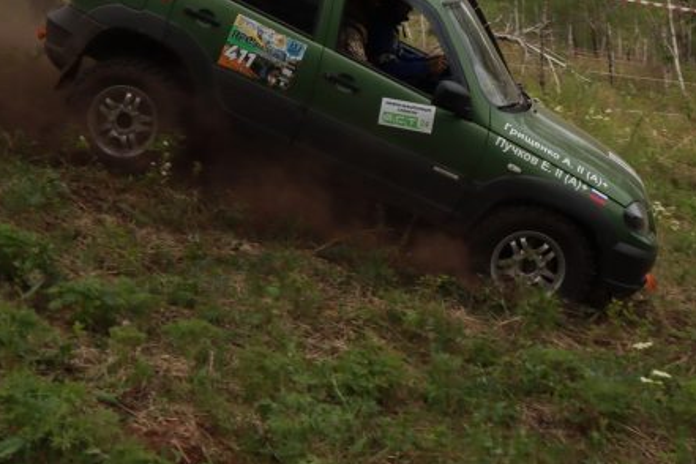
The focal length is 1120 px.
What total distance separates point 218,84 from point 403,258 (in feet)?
5.85

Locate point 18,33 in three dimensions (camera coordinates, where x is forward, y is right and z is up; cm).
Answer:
(977, -290, 174)

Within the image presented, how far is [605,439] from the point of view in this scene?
18.7 ft

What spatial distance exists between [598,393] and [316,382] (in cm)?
148

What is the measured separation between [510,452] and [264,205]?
3433 mm

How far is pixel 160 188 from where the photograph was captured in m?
7.95

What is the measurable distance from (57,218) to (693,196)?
8.05 m

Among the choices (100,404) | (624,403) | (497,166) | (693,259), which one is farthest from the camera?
(693,259)

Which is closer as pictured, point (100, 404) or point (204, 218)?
point (100, 404)

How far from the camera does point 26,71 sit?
9019 mm

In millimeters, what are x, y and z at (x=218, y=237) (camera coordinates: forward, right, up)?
(7715, -888, -33)

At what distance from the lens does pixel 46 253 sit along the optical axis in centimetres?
625

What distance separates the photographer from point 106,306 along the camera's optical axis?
19.0ft

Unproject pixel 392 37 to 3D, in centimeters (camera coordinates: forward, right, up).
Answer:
(828, 33, 145)

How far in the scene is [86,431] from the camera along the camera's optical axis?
172 inches

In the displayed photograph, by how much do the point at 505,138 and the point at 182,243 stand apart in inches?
90.8

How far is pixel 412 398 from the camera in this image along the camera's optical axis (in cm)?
582

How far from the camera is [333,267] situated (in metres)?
7.59

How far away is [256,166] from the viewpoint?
322 inches

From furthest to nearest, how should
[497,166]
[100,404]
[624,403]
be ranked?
[497,166] > [624,403] > [100,404]

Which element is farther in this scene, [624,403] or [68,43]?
[68,43]

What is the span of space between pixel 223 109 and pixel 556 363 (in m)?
3.00

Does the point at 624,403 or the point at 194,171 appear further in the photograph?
the point at 194,171
